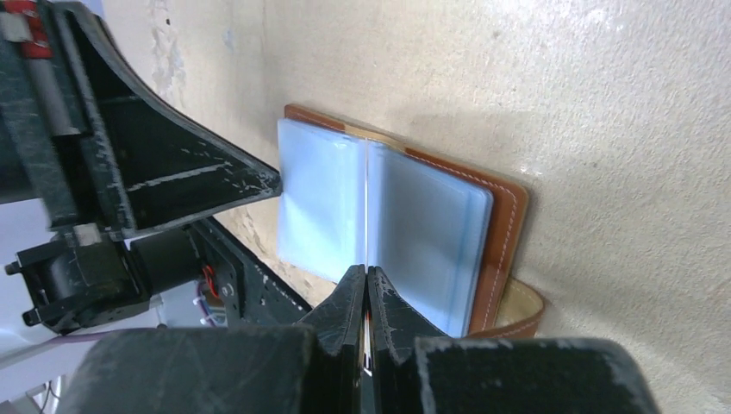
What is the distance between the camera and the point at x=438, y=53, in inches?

5.9

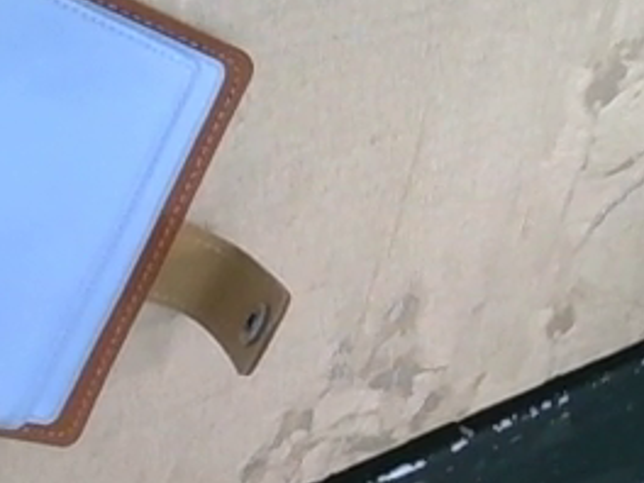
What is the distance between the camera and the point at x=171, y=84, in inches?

8.7

